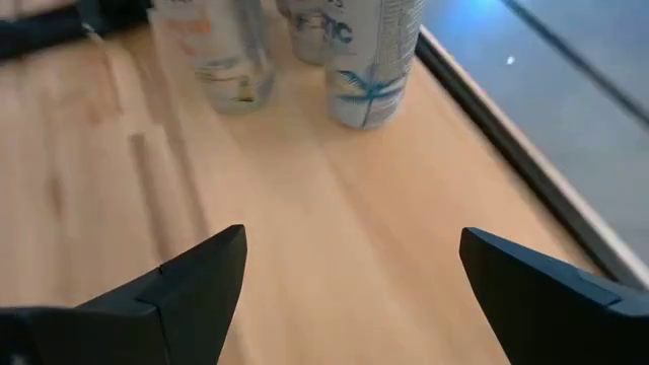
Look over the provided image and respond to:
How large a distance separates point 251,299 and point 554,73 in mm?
1822

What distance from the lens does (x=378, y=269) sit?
197 millimetres

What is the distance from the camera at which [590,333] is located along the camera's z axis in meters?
0.06

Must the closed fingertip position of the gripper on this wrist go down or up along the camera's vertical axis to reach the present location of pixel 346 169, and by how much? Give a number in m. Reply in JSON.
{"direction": "up", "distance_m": 0.027}

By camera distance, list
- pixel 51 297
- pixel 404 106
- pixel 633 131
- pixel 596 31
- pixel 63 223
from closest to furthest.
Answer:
pixel 404 106
pixel 51 297
pixel 63 223
pixel 633 131
pixel 596 31

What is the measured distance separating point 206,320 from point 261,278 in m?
0.12

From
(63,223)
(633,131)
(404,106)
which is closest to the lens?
(404,106)

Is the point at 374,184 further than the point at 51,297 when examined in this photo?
No

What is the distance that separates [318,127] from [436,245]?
0.384 feet

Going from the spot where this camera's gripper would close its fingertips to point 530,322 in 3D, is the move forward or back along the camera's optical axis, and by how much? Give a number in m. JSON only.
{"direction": "back", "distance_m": 0.033}

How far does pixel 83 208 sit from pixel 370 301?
371 millimetres

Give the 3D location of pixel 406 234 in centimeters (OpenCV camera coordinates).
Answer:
(4.7, 3.3, 20.7)

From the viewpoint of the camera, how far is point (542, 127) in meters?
1.40

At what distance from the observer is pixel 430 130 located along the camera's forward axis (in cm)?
24.1

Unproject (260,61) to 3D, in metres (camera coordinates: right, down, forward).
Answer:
(-0.048, -0.082, 0.223)

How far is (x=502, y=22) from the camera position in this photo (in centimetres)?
169.0

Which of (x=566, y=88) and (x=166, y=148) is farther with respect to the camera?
(x=566, y=88)

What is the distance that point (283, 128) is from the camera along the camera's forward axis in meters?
0.25

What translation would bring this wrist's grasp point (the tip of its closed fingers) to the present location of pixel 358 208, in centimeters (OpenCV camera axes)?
(0.7, -0.1, 10.6)

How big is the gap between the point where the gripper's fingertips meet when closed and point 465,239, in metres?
0.03

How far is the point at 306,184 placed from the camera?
22.4cm

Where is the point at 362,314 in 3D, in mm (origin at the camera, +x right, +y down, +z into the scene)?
(18, 75, 186)

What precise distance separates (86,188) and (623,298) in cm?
48.5

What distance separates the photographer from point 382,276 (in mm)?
196

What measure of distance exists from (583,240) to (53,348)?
1.399 ft

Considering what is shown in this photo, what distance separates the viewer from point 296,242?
20.6 cm

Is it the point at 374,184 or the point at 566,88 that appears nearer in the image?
the point at 374,184
